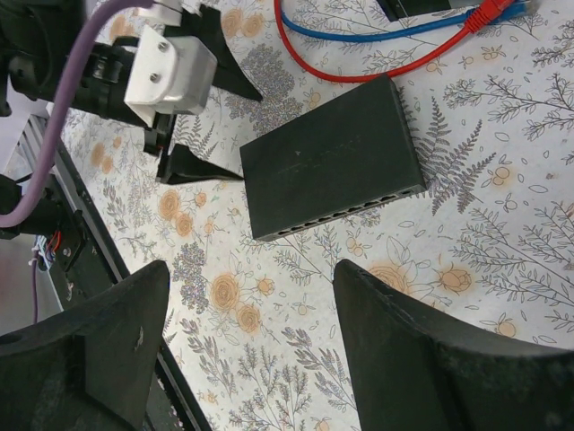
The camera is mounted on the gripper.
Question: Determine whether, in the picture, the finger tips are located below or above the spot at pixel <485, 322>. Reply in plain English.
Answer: In the picture, the finger tips are above the spot at pixel <485, 322>.

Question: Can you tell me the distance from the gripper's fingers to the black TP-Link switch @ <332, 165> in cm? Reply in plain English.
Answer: Measured from the fingertips, the black TP-Link switch @ <332, 165> is 20.7 centimetres away.

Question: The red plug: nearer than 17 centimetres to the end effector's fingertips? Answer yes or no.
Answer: No

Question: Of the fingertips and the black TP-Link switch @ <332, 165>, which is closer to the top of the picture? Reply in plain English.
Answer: The black TP-Link switch @ <332, 165> is closer to the top edge than the fingertips.

